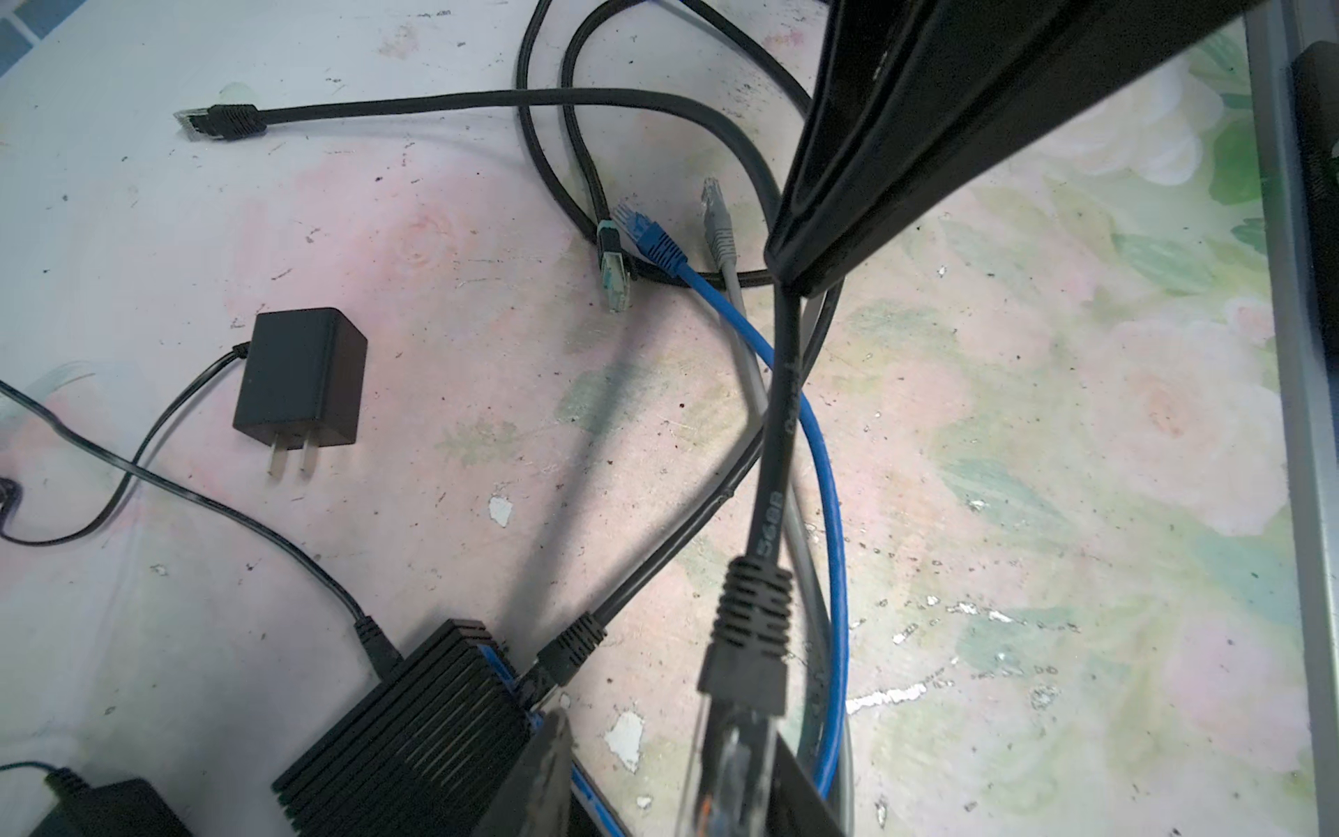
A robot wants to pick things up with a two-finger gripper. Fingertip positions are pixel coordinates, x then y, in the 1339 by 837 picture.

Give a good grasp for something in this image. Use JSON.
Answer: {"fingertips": [[579, 281], [646, 269]]}

